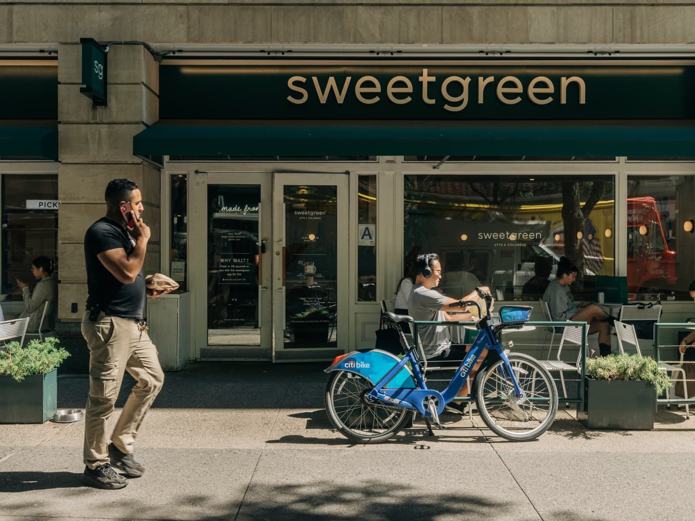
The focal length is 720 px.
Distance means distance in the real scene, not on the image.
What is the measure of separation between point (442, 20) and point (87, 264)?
6.13 metres

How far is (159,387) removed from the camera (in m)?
4.98

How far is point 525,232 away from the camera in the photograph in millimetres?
10124

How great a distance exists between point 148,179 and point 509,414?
542 centimetres

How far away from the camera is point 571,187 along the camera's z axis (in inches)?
402

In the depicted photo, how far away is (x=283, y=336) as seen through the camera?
9.95 meters

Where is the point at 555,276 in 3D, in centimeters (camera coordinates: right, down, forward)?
(281, 22, 993)

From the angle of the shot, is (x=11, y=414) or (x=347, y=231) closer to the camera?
(x=11, y=414)

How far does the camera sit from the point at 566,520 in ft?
14.3

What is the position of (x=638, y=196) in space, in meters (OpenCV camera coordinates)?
(4.02, -0.88, 10.24)

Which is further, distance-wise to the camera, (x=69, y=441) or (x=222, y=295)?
(x=222, y=295)

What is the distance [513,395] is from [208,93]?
5.72 m

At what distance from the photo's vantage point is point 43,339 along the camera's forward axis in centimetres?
908

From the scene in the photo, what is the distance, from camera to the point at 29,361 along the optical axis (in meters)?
6.36

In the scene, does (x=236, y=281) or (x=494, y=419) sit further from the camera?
(x=236, y=281)

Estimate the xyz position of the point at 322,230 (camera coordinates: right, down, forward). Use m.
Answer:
(-0.36, -0.41, 10.07)

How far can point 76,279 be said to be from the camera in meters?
8.84

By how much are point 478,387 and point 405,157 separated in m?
4.71

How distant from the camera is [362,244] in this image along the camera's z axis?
33.2 ft

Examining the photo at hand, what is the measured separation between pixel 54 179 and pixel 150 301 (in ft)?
7.83

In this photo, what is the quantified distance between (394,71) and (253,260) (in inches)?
125
